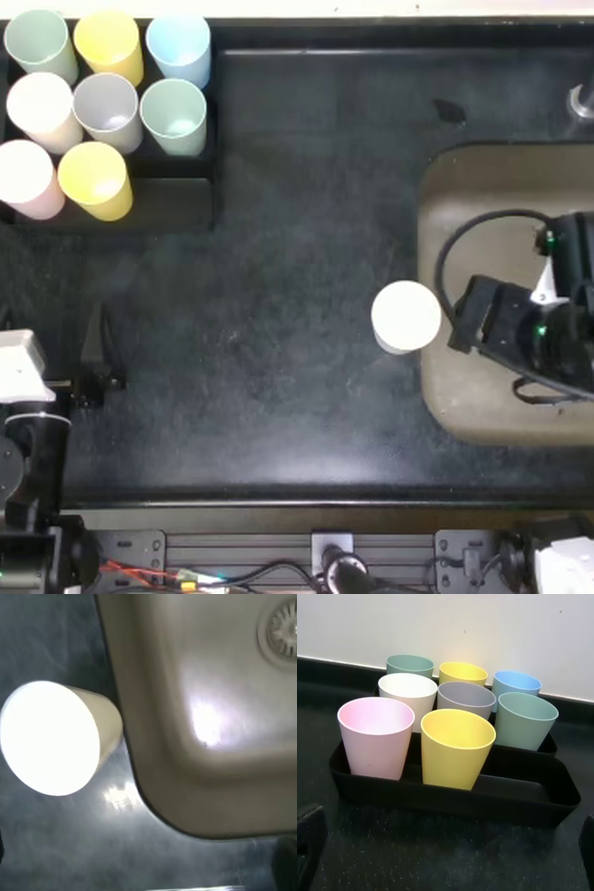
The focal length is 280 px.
If I'm looking through this camera, how far away is the sink at (266,736)? -> 16 in.
Estimate how far from the lens the point at (271,780) is. -> 15 in.
What's the 3D distance the sink at (266,736) to the white cup at (53,737)? -> 13 in.
